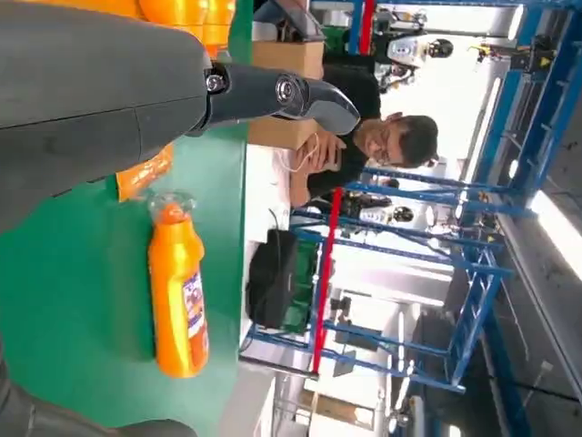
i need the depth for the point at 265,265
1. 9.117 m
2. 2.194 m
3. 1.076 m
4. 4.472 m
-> 3
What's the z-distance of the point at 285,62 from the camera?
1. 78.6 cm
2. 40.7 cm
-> 1
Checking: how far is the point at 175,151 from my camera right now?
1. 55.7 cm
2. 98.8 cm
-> 1
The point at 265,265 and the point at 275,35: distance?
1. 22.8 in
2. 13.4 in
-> 1
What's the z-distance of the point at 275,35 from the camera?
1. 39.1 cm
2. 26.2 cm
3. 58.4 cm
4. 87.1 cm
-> 4
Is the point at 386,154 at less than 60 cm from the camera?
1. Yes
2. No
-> 2
